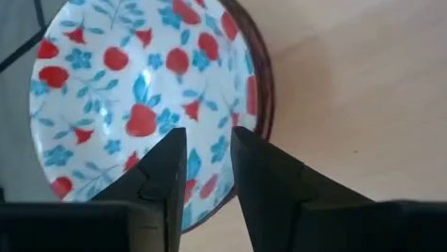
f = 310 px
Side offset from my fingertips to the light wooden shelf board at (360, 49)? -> right 8.1 cm
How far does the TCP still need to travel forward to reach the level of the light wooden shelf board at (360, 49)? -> around 5.7 cm
